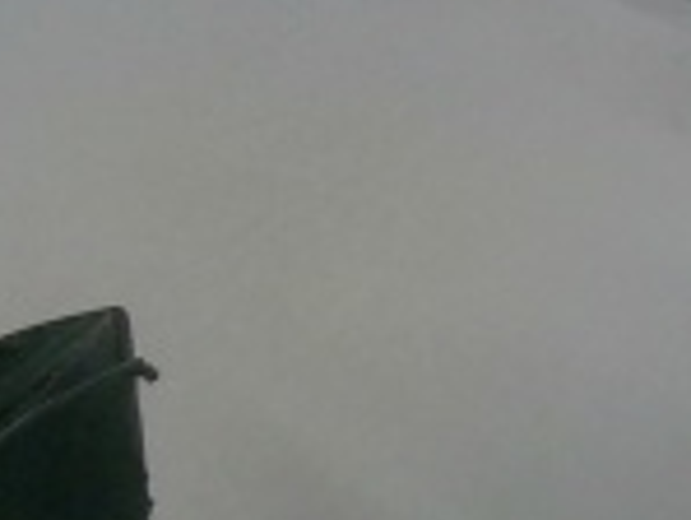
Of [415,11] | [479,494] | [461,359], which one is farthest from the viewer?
[415,11]

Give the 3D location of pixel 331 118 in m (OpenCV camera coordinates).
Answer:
(-0.002, -0.036, 0.260)

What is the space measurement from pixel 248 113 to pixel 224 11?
1.98 inches

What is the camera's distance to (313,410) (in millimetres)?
198

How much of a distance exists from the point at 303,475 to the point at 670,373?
0.235 ft

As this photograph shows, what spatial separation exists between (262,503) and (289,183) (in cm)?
8.6

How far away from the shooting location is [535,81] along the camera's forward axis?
25.7 cm

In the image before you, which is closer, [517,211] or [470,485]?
[470,485]

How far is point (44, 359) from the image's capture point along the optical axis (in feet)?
0.251

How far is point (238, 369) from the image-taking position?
209 millimetres

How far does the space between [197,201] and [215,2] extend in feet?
0.285

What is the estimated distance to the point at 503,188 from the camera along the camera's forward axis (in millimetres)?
232

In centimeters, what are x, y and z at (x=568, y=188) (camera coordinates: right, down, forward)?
(5.1, -1.7, 22.8)

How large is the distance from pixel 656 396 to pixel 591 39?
0.118 meters

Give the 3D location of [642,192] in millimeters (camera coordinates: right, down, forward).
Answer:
(67, -15, 222)

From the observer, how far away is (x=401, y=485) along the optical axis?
18.3 cm

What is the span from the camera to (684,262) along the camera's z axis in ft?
0.676

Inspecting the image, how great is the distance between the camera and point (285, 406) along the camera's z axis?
20.0 cm

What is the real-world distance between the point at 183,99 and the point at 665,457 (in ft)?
0.529

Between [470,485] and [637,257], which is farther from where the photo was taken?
[637,257]

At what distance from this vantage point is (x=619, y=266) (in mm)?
208

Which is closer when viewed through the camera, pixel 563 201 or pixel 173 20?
pixel 563 201

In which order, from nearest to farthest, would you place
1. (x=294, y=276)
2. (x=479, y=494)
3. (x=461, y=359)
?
1. (x=479, y=494)
2. (x=461, y=359)
3. (x=294, y=276)
